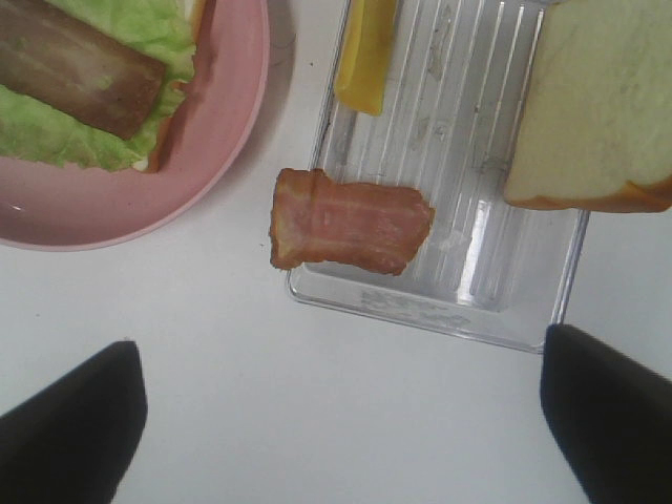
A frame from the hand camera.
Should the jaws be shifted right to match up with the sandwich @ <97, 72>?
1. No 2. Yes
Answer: 1
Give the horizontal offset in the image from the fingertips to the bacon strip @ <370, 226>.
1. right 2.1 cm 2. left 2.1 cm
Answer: 1
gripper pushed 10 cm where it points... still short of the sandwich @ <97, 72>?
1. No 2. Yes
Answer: 2
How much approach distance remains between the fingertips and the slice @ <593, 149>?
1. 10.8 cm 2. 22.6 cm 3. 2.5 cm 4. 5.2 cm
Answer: 1
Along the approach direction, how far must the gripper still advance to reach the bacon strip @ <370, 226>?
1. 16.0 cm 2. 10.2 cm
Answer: 1
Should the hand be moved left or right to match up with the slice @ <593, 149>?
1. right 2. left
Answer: 1
